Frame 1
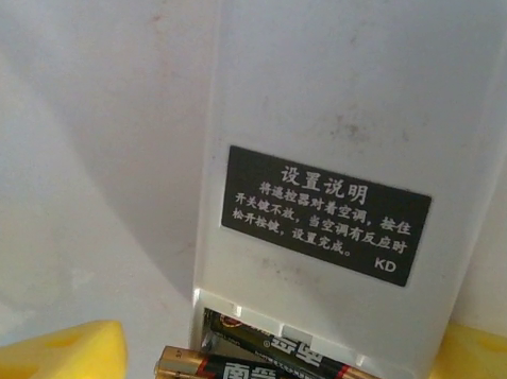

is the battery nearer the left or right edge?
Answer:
right
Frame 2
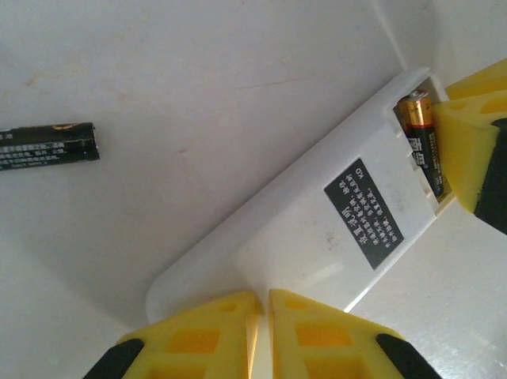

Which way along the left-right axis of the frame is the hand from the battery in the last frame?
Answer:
right
